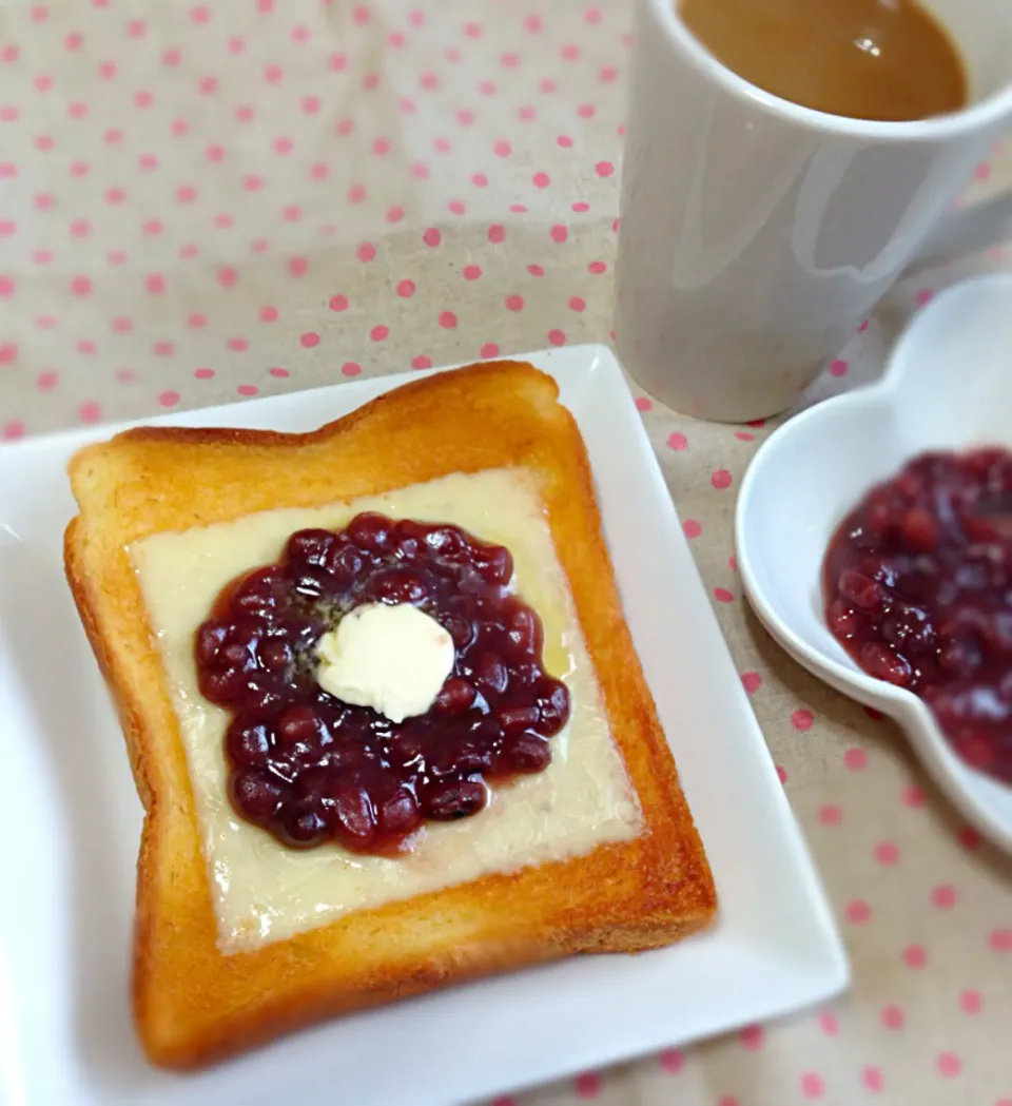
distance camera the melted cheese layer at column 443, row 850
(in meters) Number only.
0.325
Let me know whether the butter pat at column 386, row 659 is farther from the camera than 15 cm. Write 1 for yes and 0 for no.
1
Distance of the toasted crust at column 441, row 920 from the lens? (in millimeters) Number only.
324
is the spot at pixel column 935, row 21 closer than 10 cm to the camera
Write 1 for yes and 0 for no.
0
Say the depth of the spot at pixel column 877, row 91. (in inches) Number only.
12.6
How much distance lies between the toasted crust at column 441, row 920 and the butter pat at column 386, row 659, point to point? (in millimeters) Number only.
55
